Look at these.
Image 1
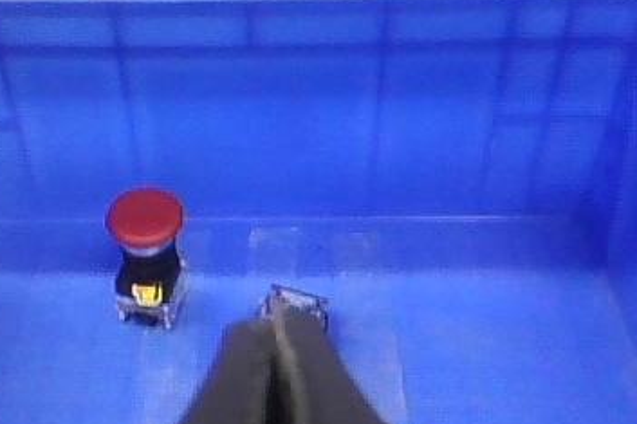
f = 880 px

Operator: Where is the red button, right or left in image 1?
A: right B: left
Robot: B: left
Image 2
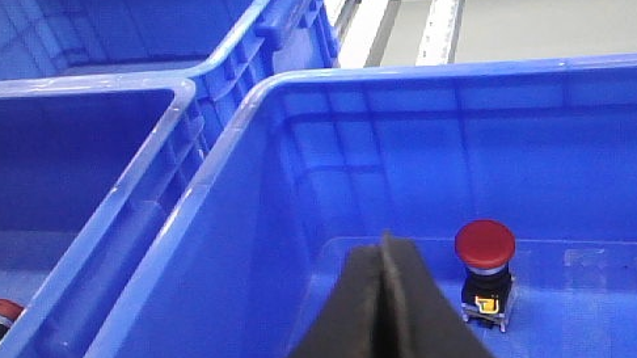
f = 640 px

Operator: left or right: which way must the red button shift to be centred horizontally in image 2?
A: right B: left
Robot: B: left
